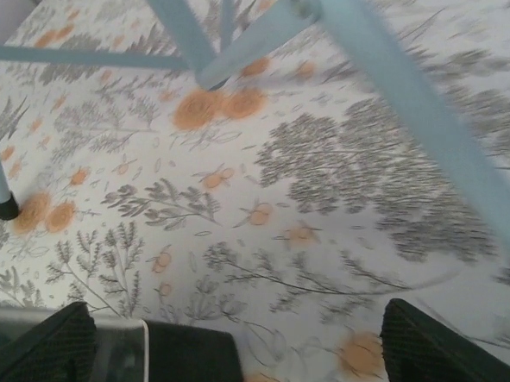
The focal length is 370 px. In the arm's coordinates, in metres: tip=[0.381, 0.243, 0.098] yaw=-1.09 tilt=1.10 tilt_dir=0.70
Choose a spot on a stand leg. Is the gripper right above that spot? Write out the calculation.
Stand leg: at (349, 21)
Where the gripper would land: (324, 378)
Offset right in the picture ≈ 0.044 m
Offset up in the picture ≈ 0.065 m
Picture right, in the arm's axes = (cos(yaw), sin(yaw)) = (cos(-1.09), sin(-1.09)) = (0.462, -0.887)
Picture up, in the arm's axes = (-sin(yaw), cos(yaw)) = (0.887, 0.462)
Move = offset right * picture right + offset up * picture up = 0.044 * (0.462, -0.887) + 0.065 * (0.887, 0.462) = (0.078, -0.009) m
New position = tip + move = (0.381, 0.243) + (0.078, -0.009) = (0.459, 0.234) m
Length of the move = sqrt(0.078^2 + (-0.009)^2) = 0.079 m
Lined up (within 0.02 m)? 0.079 >= 0.02, so no
